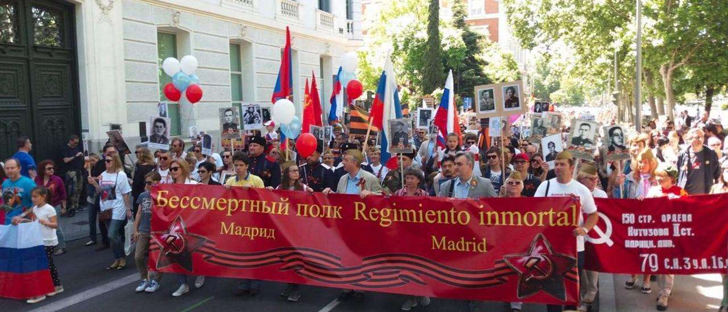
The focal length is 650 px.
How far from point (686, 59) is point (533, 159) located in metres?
20.6

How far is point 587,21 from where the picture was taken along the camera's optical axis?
92.4ft

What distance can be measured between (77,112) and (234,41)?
6.84 meters

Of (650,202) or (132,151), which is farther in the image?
(132,151)

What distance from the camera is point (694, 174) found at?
28.9 ft

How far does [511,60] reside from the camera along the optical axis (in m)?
55.4

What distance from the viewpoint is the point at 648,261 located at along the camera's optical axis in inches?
263

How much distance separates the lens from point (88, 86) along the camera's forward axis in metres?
14.6

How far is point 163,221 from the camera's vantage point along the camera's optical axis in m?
7.20

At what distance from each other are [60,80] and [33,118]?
47.0 inches

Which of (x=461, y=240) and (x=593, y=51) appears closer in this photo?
(x=461, y=240)

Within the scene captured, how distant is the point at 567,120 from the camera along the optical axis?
33.7 meters

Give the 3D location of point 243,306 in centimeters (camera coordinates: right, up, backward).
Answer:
(-129, -162, -702)

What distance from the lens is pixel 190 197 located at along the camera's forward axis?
7.18 metres

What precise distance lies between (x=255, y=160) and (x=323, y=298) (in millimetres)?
2883

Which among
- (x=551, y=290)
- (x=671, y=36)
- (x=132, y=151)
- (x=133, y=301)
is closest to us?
(x=551, y=290)

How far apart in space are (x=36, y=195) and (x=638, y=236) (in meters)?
6.50

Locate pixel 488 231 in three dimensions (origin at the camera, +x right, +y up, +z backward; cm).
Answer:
(119, -72, -623)

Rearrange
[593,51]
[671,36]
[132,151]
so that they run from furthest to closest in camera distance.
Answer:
[593,51], [671,36], [132,151]

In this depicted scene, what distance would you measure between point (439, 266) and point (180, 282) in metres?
3.13

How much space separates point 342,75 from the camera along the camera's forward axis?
1595 cm

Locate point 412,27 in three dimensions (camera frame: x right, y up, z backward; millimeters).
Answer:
(3540, 9490, -48094)

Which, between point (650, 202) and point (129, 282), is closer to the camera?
point (650, 202)
